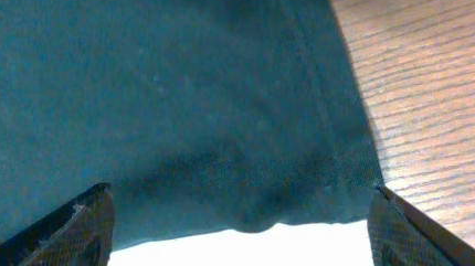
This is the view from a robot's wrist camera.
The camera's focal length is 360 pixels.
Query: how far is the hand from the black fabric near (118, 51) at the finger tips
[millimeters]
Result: 105 millimeters
